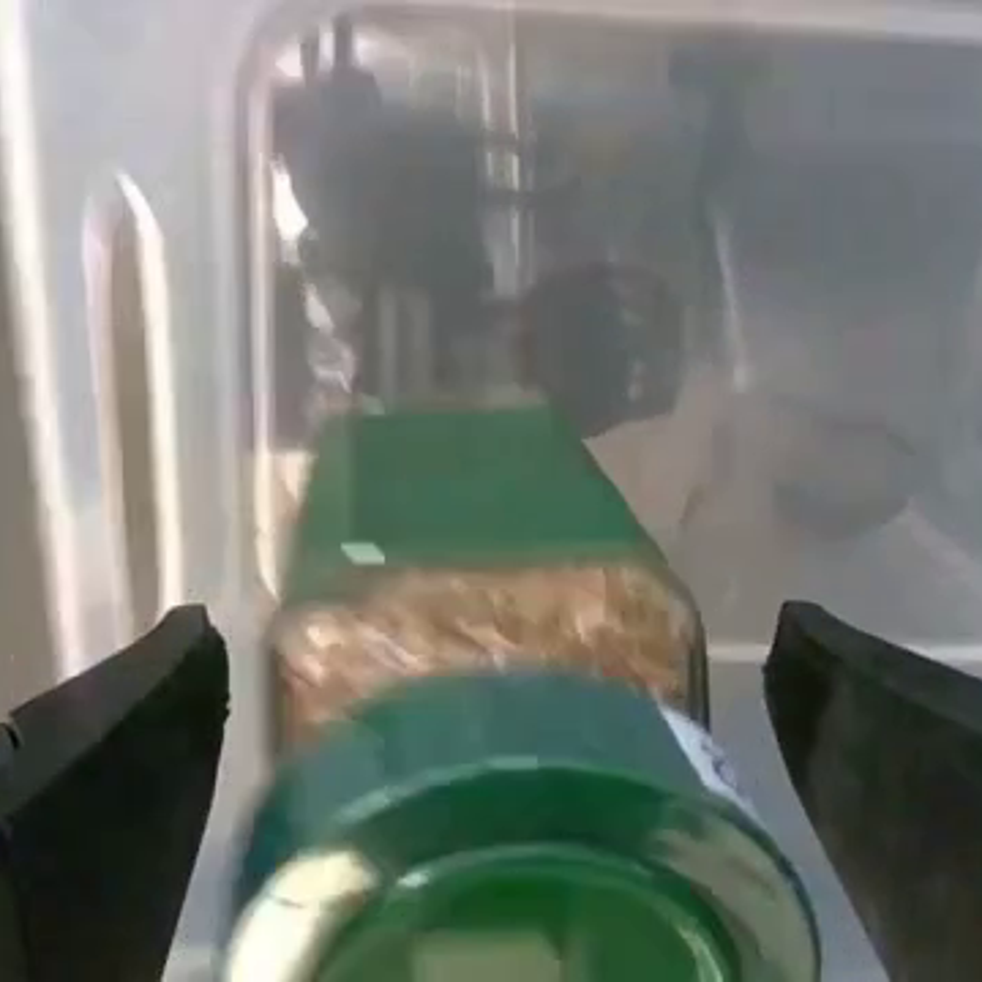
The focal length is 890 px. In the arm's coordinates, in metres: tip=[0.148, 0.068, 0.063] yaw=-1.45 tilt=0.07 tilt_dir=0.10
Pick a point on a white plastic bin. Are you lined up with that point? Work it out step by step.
White plastic bin: pixel (917, 200)
Spot straight below the gripper: (495, 658)
Error right in the image ~ 0.081 m
Error up in the image ~ 0.058 m
Image right, in the arm's axes = (cos(yaw), sin(yaw)) = (cos(-1.45), sin(-1.45)) = (0.121, -0.993)
Image up, in the arm's axes = (-sin(yaw), cos(yaw)) = (0.993, 0.121)
Move = error right * image right + error up * image up = 0.081 * (0.121, -0.993) + 0.058 * (0.993, 0.121) = (0.067, -0.073) m
New position = tip + move = (0.148, 0.068) + (0.067, -0.073) = (0.215, -0.005) m
Length of the move = sqrt(0.067**2 + (-0.073)**2) = 0.099 m
Lined up (within 0.02 m)? 0.099 >= 0.02, so no
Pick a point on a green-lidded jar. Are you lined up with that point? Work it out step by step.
Green-lidded jar: pixel (506, 833)
Spot straight below the gripper: (495, 658)
Error right in the image ~ -0.003 m
Error up in the image ~ 0.009 m (as if seen from straight overhead; perspective puts the point's pixel below the landing spot)
Image right, in the arm's axes = (cos(yaw), sin(yaw)) = (cos(-1.45), sin(-1.45)) = (0.121, -0.993)
Image up, in the arm's axes = (-sin(yaw), cos(yaw)) = (0.993, 0.121)
Move = error right * image right + error up * image up = -0.003 * (0.121, -0.993) + 0.009 * (0.993, 0.121) = (0.009, 0.004) m
New position = tip + move = (0.148, 0.068) + (0.009, 0.004) = (0.157, 0.072) m
Length of the move = sqrt(0.009**2 + 0.004**2) = 0.010 m
Lined up (within 0.02 m)? 0.010 < 0.02, so yes
